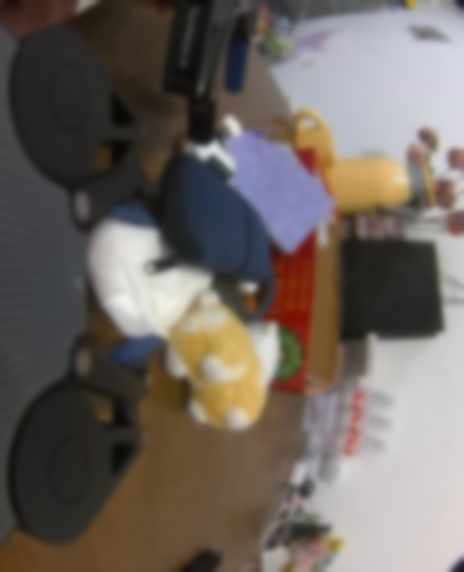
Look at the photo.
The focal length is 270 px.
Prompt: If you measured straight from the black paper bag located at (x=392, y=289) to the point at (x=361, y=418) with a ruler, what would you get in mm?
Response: I get 330 millimetres.

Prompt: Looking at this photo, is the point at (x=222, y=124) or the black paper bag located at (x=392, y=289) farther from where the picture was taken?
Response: Looks like the black paper bag located at (x=392, y=289).

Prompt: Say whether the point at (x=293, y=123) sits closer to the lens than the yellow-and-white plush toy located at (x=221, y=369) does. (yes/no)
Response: No

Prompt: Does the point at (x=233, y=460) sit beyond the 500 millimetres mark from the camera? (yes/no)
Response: No

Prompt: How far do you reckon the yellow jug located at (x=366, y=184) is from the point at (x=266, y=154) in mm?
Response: Roughly 367 millimetres.

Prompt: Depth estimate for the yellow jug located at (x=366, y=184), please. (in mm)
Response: Looks like 515 millimetres.

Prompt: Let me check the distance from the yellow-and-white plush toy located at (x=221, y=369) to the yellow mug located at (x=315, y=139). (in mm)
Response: It comes to 531 millimetres.

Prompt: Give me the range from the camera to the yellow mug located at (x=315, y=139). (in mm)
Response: Looks like 490 millimetres.

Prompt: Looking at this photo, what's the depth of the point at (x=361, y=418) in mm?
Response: 545 millimetres or so.

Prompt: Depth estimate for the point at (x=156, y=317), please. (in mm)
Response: Looks like 138 millimetres.

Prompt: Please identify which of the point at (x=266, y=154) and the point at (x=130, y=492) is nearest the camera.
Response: I'd say the point at (x=130, y=492).

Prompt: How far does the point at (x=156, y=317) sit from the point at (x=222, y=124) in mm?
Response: Close to 220 millimetres.

